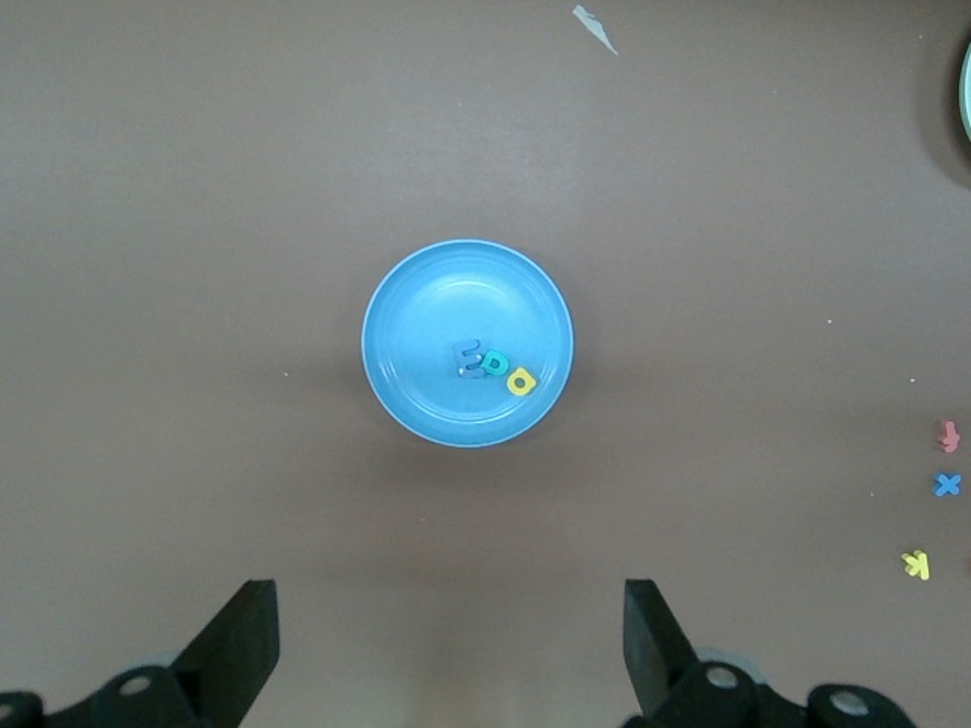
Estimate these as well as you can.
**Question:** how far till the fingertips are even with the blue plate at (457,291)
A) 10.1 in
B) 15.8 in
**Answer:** B

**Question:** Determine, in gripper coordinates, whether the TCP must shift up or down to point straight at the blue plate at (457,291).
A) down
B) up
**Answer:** B

